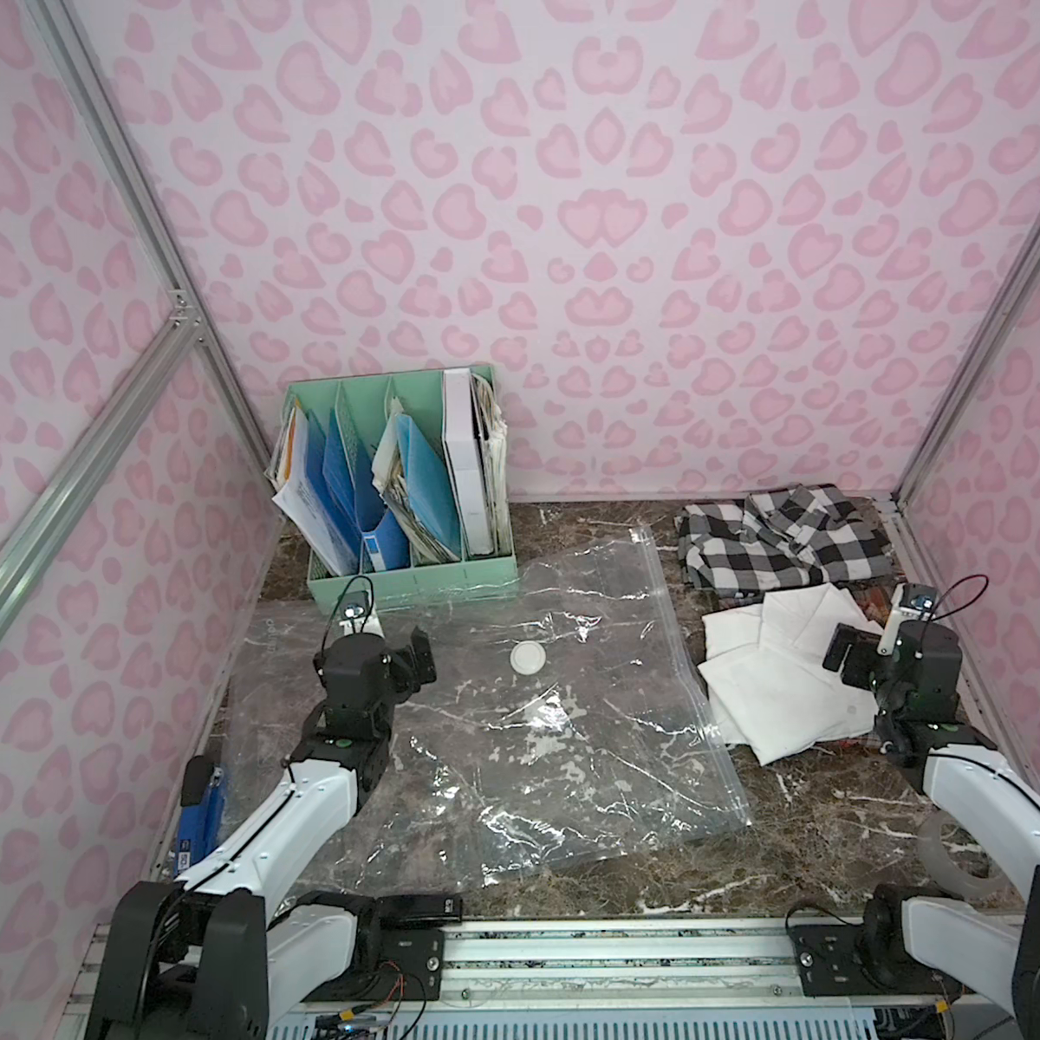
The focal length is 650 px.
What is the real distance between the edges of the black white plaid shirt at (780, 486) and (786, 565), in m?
0.17
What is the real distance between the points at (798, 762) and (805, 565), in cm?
34.0
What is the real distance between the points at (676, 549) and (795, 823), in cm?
48.2
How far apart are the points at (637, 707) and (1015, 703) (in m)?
0.58
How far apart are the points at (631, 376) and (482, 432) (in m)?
0.29
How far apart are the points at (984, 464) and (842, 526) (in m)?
0.23
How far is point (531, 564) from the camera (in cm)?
106.4
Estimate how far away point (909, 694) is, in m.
0.67
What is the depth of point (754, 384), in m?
1.09
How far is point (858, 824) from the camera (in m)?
0.85
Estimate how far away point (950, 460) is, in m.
1.15
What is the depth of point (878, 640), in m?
0.79
